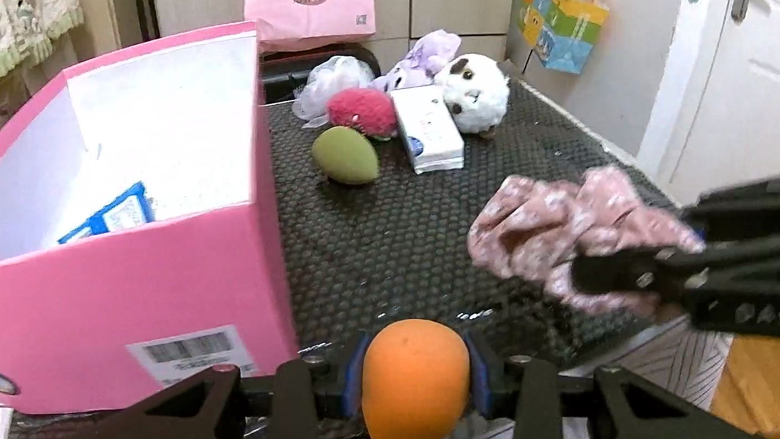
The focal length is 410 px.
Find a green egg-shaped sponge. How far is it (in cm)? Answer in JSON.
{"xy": [344, 154], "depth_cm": 29.4}
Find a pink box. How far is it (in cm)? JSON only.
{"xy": [90, 323], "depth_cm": 11.4}
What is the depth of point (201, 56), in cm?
30.8
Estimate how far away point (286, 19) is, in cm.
82.9
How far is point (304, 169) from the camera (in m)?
0.328
